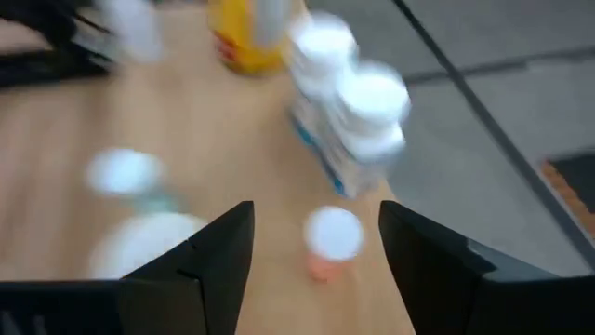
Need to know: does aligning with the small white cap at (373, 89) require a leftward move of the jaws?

No.

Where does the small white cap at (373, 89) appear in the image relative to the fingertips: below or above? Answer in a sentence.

In the image, the small white cap at (373, 89) is above the fingertips.

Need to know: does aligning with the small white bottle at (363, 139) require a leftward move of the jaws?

No.

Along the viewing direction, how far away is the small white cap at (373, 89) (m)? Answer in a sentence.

The depth of the small white cap at (373, 89) is 0.172 m.

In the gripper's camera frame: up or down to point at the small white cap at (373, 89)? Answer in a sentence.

To face the small white cap at (373, 89) head-on, the arm should shift in its camera frame up.

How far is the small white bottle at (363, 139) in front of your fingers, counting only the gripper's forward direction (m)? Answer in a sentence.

Counting only the direction the gripper points, the small white bottle at (363, 139) is ahead of the jaw tips by 0.077 m.

